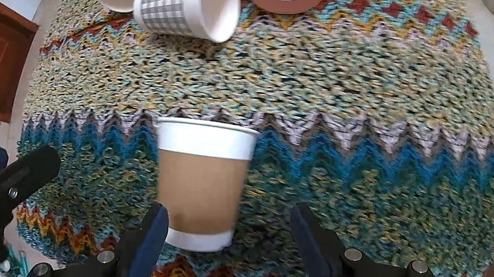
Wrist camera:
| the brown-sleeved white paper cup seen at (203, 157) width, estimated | 2.2 inches |
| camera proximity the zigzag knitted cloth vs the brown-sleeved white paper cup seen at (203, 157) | the brown-sleeved white paper cup |
